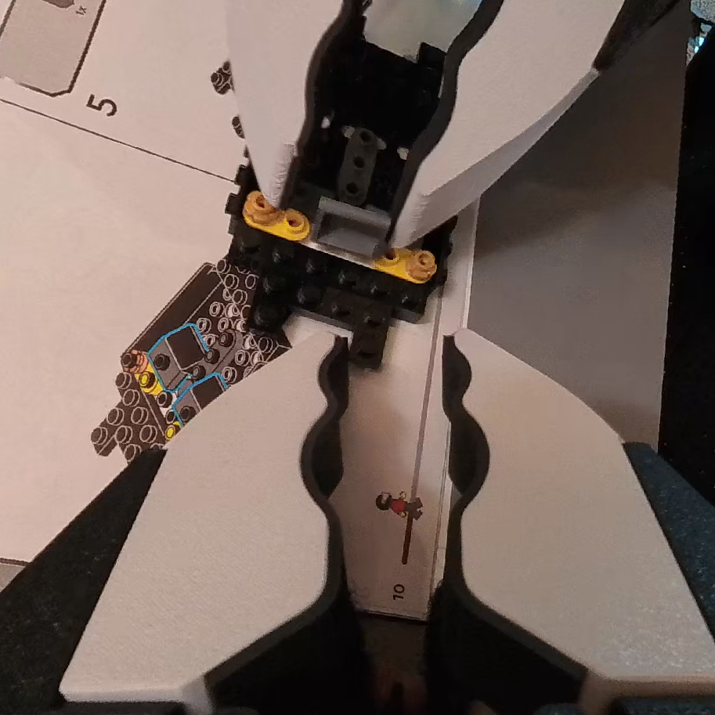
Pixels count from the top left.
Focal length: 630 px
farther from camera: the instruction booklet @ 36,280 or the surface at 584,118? Looks like the surface at 584,118.
